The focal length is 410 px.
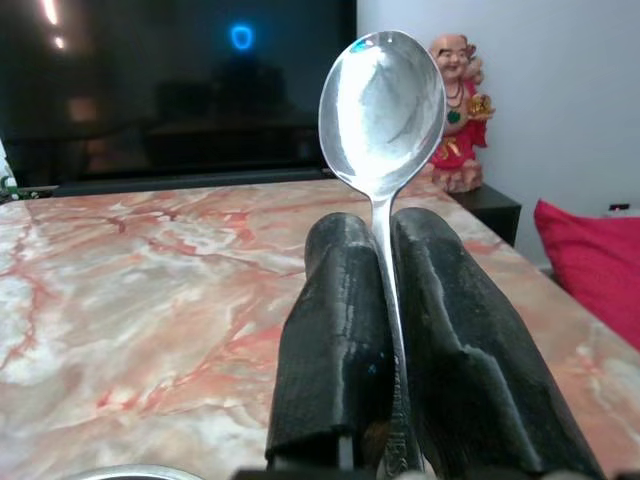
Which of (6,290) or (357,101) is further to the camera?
(6,290)

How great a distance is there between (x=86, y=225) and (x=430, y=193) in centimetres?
61.7

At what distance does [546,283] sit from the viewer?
45.3cm

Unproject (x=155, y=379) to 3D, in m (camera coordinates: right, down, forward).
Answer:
(-0.136, 0.120, 0.336)

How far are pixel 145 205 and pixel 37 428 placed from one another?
0.52 meters

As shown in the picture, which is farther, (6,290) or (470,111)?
(470,111)

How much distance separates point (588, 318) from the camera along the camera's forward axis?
15.53 inches

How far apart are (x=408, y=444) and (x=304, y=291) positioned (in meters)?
0.03

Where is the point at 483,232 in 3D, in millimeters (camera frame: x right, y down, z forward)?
(242, -6, 590)

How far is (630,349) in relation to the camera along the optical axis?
0.35 meters

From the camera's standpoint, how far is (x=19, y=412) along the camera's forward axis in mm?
311

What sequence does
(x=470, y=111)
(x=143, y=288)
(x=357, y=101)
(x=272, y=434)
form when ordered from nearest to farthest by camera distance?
1. (x=272, y=434)
2. (x=357, y=101)
3. (x=143, y=288)
4. (x=470, y=111)

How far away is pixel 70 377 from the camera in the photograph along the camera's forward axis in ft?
1.12

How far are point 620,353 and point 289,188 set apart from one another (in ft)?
2.01

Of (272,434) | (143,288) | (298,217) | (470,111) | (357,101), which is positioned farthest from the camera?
(470,111)

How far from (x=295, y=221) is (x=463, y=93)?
2.561 ft

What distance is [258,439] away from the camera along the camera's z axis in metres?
0.28

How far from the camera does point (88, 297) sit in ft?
1.52

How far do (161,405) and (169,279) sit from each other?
0.21 meters

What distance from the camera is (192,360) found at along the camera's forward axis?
35.6 centimetres

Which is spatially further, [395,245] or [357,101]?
[357,101]

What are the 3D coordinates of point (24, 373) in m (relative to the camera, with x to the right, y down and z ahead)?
(-0.256, 0.119, 0.350)

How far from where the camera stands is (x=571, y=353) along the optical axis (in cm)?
34.7
